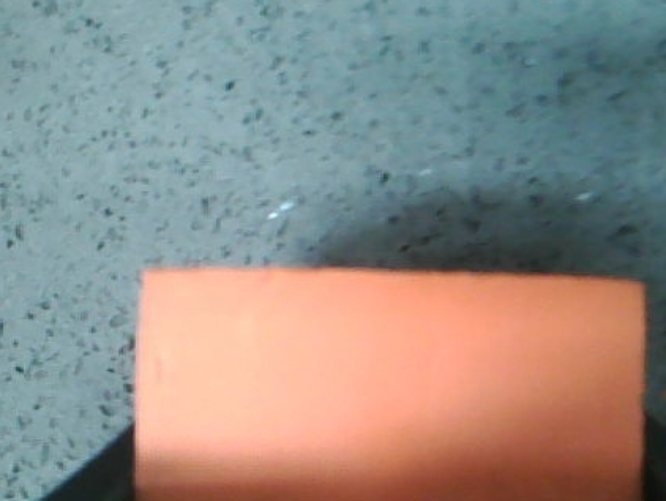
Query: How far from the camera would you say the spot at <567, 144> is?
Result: 170 mm
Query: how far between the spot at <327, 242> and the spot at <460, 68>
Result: 50 mm
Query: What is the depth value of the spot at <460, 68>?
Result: 176 mm
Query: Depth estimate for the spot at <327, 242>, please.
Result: 176 mm
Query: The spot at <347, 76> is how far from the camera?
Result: 180 mm
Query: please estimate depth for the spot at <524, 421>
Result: 89 mm
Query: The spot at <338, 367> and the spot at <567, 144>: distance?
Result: 101 mm
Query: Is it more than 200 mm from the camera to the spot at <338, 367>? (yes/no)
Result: no
